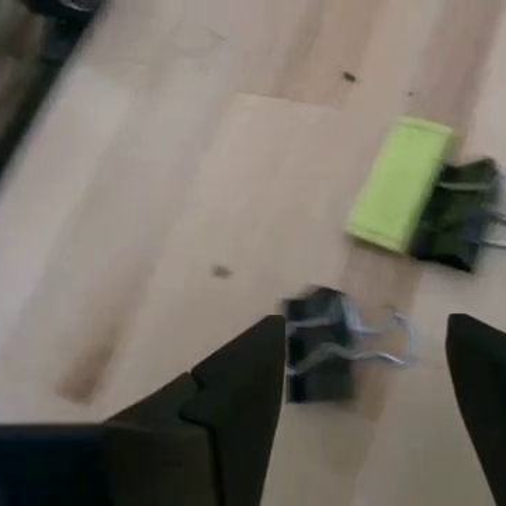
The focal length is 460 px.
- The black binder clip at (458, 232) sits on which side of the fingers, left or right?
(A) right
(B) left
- (A) right
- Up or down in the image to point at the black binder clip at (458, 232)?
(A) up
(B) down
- (A) up
